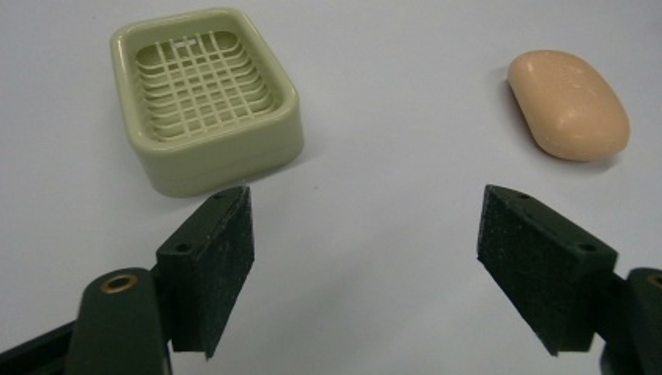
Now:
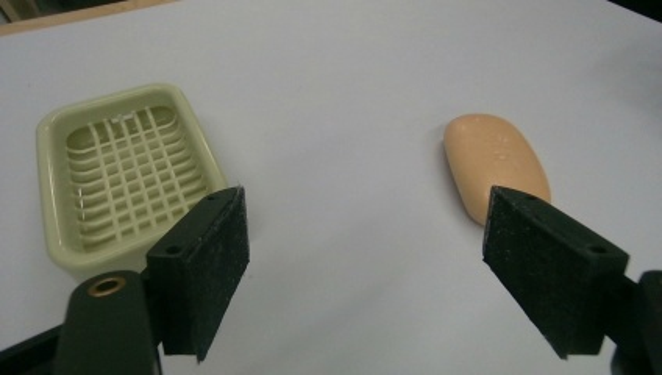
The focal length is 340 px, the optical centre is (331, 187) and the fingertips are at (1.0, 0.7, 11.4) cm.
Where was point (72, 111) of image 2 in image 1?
[141, 28]
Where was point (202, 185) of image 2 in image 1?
[269, 100]
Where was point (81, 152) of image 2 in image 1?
[151, 68]
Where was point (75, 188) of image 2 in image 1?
[147, 97]
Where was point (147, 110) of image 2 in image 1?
[211, 34]
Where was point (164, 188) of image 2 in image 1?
[232, 103]
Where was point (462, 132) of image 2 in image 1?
[529, 70]
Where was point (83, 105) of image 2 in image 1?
[151, 23]
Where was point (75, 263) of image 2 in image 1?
[152, 149]
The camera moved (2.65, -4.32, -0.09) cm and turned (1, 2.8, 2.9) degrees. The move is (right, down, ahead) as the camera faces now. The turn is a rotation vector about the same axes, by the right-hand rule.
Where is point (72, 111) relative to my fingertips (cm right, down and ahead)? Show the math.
Match in image 1: (141, 28)
Lens distortion: small
With the camera's turn undone = (141, 28) rotated by (-1, -2.8, -2.9) degrees = (112, 41)
Parallax in y = 41 - 111 = -70 px
Pixels from centre = 41 - 187 = -146 px
Depth = (focal length · move down - pixels from centre · move ahead) / parallax = (340 · (-4.32) - (-146) · (-0.09)) / (-70) = (-1468.8 - 13.14) / (-70) = -1481.94 / (-70) = 21.2 cm
Right of the camera ≈ -16.3 cm
Down from the camera ≈ -4.8 cm
Offset = (right, down, depth) - fingertips = (-16.3, -4.8, 21.2) - (1.0, 0.7, 11.4) = (-17.3, -5.5, 9.8) cm
Between the fingers? no
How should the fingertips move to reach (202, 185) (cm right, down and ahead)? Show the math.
Match in image 1: (269, 100)
Lens distortion: small
With the camera's turn undone = (269, 100) rotated by (-1, -2.8, -2.9) degrees = (248, 109)
Parallax in y = 109 - 185 = -76 px
Pixels from centre = 109 - 187 = -78 px
Depth = (focal length · move down - pixels from centre · move ahead) / parallax = (340 · (-4.32) - (-78) · (-0.09)) / (-76) = (-1468.8 - 7.02) / (-76) = -1475.82 / (-76) = 19.4 cm
Right of the camera = (x - centre x) · depth / focal length = (202 - 331) · 19.4 / 340 = -7.4 cm
Down from the camera = (y - centre y) · depth / focal length = (185 - 187) · 19.4 / 340 = -0.1 cm
Offset = (right, down, depth) - fingertips = (-7.4, -0.1, 19.4) - (1.0, 0.7, 11.4) = (-8.4, -0.8, 8.0) cm
Between the fingers? no
